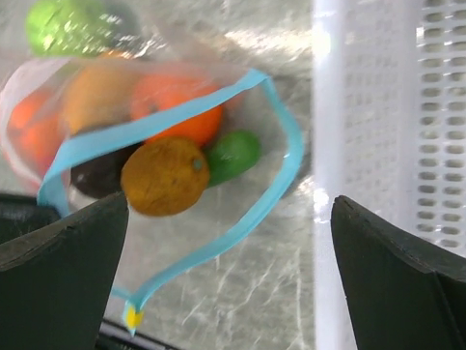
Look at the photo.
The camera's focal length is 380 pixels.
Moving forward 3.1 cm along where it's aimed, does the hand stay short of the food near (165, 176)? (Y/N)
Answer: Y.
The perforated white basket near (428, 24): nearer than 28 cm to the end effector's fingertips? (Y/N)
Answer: Y.
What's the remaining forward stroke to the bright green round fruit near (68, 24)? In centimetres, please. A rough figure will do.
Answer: 20 cm.
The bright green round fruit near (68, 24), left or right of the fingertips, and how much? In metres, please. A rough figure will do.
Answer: Left 0.14 m.
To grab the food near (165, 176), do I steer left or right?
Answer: Left.
